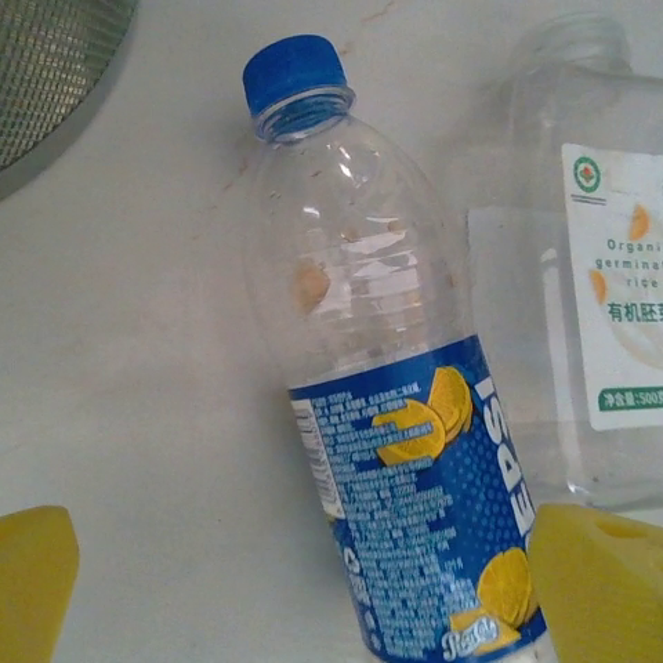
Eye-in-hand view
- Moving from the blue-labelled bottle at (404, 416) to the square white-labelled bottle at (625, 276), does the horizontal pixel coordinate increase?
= yes
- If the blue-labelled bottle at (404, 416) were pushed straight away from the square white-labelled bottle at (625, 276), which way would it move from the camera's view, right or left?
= left
